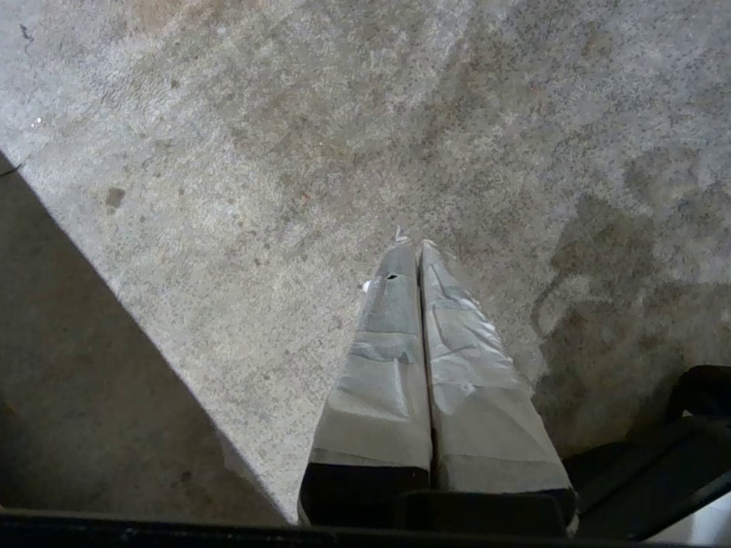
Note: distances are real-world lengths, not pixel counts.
**Report the point-to-point distance between point <571, 342> and point <121, 326>. Roughly is fine.**
Estimated: 49cm.

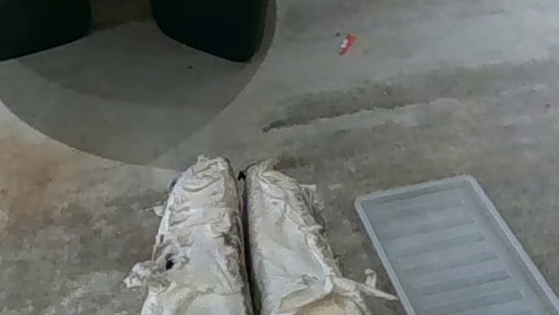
**Report the point-to-point distance between point <88, 135> and point <326, 123>. Roughly is fine.**
Estimated: 40cm.

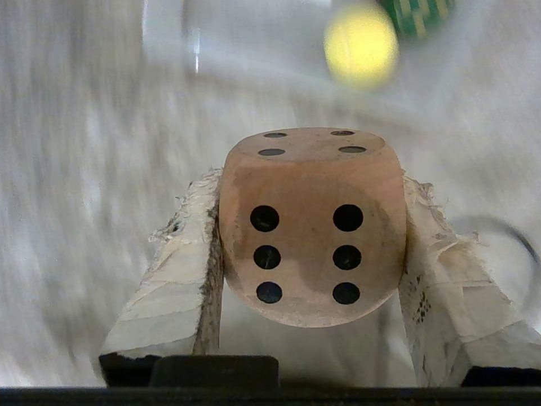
**Report the point-to-point distance between point <9, 83> and point <493, 64>. Roughly is fine.**
Estimated: 53cm.

